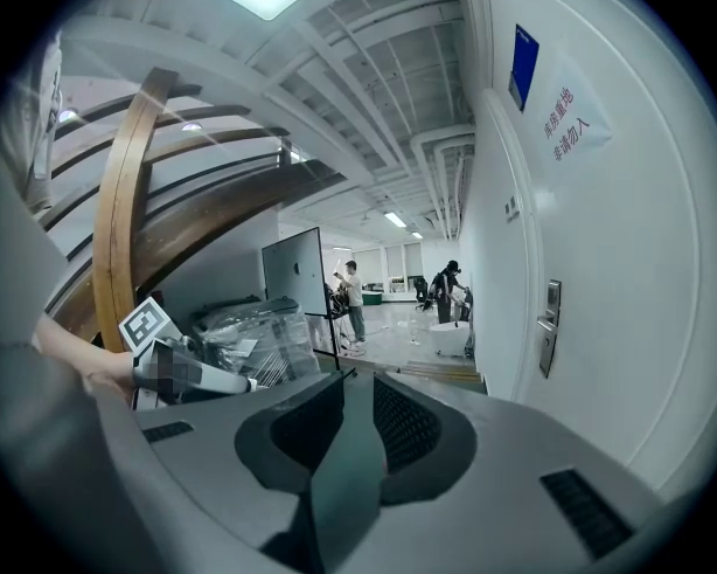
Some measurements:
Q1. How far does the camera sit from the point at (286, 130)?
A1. 1.02 m

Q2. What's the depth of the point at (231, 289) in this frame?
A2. 1.93 m

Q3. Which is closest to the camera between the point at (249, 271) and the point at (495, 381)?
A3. the point at (495, 381)

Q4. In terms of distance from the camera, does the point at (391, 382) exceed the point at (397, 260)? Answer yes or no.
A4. no

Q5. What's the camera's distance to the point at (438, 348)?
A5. 2.86 m

